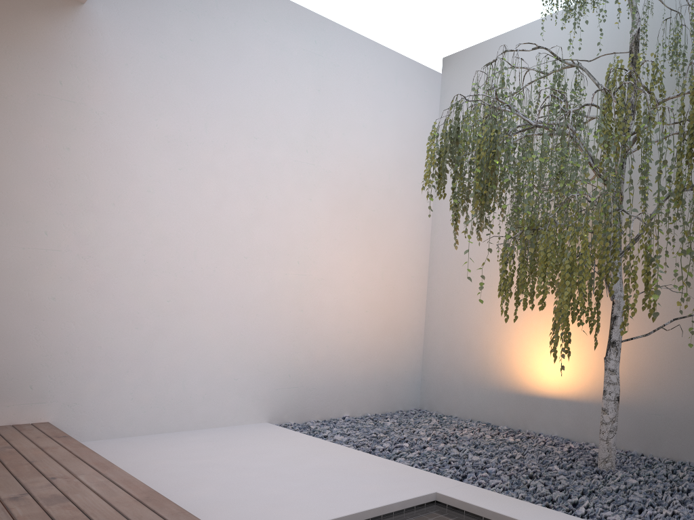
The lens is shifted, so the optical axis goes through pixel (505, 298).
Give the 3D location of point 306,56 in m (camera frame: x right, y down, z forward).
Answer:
(-1.60, -1.89, 4.45)

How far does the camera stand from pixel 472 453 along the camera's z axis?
3.68 metres

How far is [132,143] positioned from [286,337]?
1.64 m

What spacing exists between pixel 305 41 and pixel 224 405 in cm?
282

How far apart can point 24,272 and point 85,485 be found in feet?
5.77

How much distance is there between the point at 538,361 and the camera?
449 cm

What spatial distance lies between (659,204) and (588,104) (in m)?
0.66

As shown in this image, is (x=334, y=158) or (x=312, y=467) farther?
(x=334, y=158)

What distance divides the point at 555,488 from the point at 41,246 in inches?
126

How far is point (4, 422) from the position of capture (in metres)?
3.14

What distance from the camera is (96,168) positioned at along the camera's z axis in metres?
3.44

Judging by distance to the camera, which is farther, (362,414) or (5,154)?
(362,414)

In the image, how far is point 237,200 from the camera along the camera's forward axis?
407 cm

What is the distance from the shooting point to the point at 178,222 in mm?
3780

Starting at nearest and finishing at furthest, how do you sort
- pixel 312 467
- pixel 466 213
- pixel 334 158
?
pixel 312 467
pixel 466 213
pixel 334 158

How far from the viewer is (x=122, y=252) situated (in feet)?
11.6

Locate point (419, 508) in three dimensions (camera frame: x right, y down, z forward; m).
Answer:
(-0.38, 0.96, 2.61)

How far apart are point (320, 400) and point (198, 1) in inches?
118

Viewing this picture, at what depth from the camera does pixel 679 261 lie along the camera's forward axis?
3782mm

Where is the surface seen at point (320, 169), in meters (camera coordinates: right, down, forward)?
(-1.51, -1.03, 4.56)

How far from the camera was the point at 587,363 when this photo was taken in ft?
13.7

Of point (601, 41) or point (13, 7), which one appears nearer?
point (13, 7)

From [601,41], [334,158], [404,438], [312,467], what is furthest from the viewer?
[334,158]
